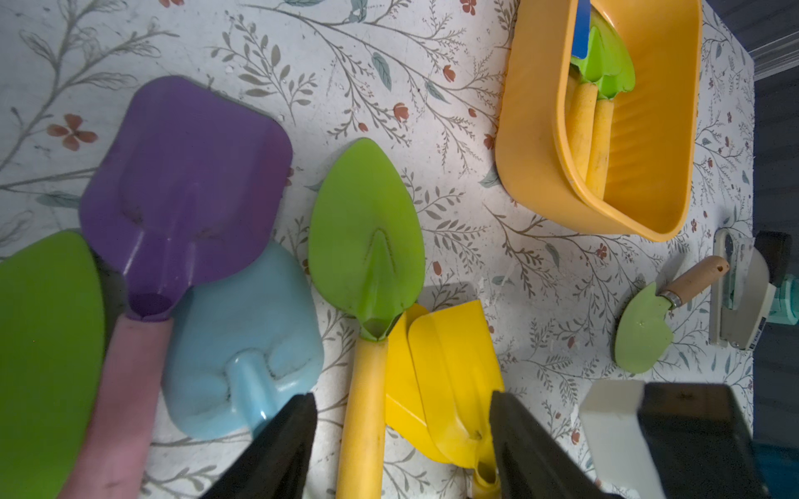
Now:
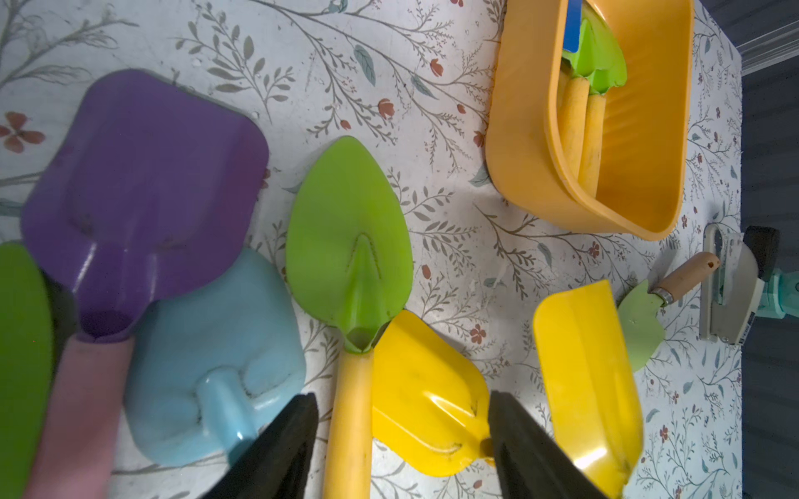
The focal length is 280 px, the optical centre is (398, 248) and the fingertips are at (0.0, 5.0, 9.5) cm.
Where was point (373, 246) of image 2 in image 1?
[389, 241]
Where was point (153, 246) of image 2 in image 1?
[192, 236]
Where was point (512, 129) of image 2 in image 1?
[521, 131]
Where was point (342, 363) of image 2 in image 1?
[358, 350]
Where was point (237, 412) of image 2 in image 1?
[261, 392]
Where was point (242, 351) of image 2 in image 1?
[267, 336]
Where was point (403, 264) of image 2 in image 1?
[416, 259]
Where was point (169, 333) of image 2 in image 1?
[203, 315]
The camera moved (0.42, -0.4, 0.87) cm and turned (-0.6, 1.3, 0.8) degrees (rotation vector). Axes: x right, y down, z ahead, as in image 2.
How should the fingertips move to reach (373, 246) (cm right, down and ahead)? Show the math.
Match in image 1: (389, 241)
Lens distortion: small, but non-square pixels can throw off triangulation
Estimated depth ≈ 14.8 cm
Right of the camera = (x - centre x) · depth / focal length = (373 - 398) · 14.8 / 280 = -1.3 cm
Down from the camera = (y - centre y) · depth / focal length = (246 - 248) · 14.8 / 280 = -0.1 cm
Offset = (right, down, depth) - fingertips = (-1.3, -0.1, 14.8) - (0.0, 5.0, 9.5) = (-1.3, -5.1, 5.3) cm
Between the fingers? no
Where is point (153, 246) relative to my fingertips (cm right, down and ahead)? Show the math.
Match in image 1: (192, 236)
Lens distortion: small
Corrected for the turn = (192, 236) rotated by (0.6, -1.3, -0.8) degrees = (182, 236)
Disparity in x = 182 - 153 = 29 px
Pixels from centre = 182 - 398 = -216 px
Depth = (focal length · move right - pixels from centre · move ahead) / disparity = (280 · 0.42 - (-216) · 0.87) / 29 = (117.6 - (-187.92)) / 29 = 305.52 / 29 = 10.5 cm
Right of the camera = (x - centre x) · depth / focal length = (153 - 398) · 10.5 / 280 = -9.2 cm
Down from the camera = (y - centre y) · depth / focal length = (246 - 248) · 10.5 / 280 = -0.1 cm
Offset = (right, down, depth) - fingertips = (-9.2, -0.1, 10.5) - (0.0, 5.0, 9.5) = (-9.2, -5.1, 1.0) cm
Between the fingers? no
